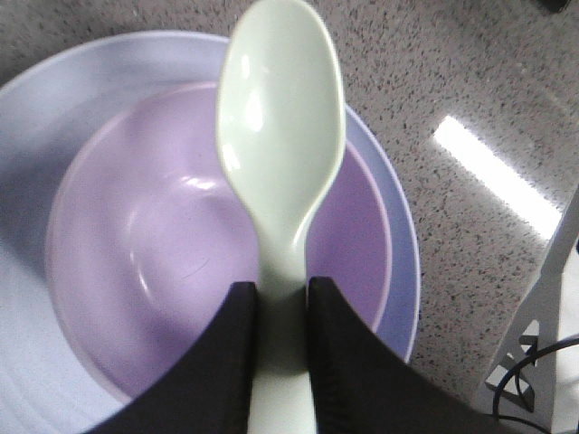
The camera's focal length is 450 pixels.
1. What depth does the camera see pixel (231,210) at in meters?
Approximately 0.224 meters
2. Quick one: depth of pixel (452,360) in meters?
Approximately 0.257 meters
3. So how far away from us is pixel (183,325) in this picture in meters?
Approximately 0.208 meters
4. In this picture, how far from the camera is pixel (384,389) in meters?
Approximately 0.070 meters
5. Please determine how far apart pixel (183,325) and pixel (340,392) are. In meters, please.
Approximately 0.148 meters
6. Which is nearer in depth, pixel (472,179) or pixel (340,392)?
Pixel (340,392)
